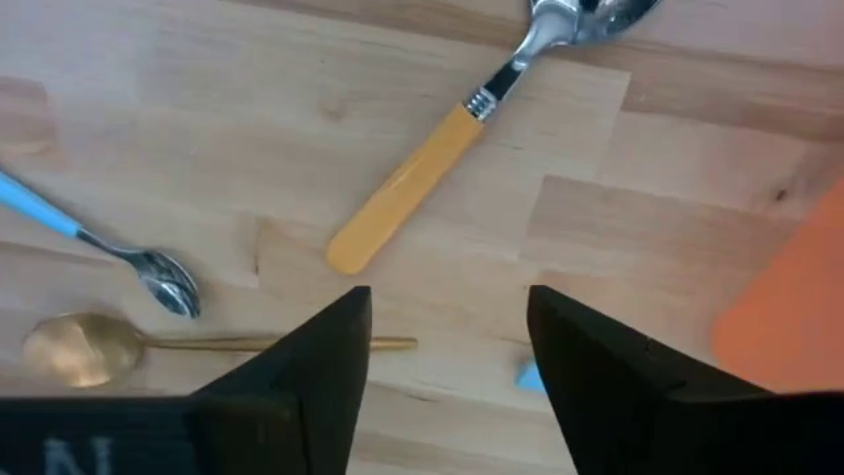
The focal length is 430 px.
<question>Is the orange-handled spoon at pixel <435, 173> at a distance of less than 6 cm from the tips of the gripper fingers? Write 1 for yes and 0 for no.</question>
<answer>0</answer>
